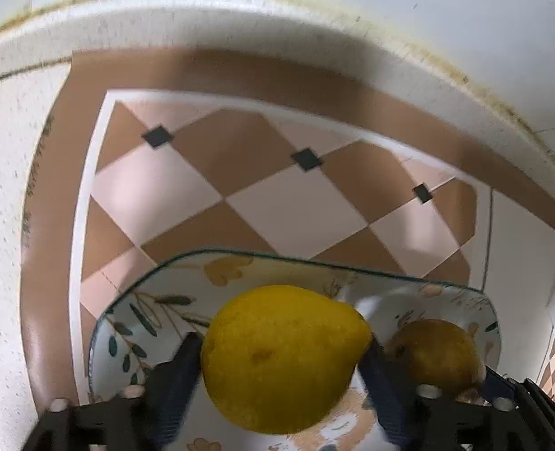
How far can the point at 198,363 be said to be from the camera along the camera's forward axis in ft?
0.30

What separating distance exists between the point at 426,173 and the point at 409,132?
0.098ft

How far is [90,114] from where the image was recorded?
0.422ft

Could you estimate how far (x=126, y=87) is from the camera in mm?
134

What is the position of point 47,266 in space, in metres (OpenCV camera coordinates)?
(-0.129, 0.017, 0.115)

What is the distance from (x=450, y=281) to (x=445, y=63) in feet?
0.48

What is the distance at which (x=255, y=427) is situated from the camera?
0.272ft

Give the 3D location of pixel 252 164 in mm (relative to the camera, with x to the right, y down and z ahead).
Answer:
(-13, -32, 144)

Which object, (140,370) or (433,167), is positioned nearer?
(140,370)

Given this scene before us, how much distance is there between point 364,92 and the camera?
6.38 inches

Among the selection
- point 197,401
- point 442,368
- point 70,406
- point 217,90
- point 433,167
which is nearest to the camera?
point 70,406

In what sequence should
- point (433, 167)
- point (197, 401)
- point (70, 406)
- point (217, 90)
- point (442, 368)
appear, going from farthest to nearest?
point (433, 167) → point (217, 90) → point (197, 401) → point (442, 368) → point (70, 406)

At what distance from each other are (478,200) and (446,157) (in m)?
0.04

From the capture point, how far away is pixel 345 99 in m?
0.16

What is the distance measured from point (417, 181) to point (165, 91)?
0.542 feet

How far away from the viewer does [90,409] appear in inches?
2.27

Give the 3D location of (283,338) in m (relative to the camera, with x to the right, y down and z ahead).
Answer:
(0.002, 0.035, 0.080)

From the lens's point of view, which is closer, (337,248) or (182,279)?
(182,279)

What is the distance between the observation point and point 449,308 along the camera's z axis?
5.54 inches

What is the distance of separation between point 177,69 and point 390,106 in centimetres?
13.8

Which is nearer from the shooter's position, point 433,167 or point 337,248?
point 337,248

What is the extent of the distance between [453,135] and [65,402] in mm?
270

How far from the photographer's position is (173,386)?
0.07 metres
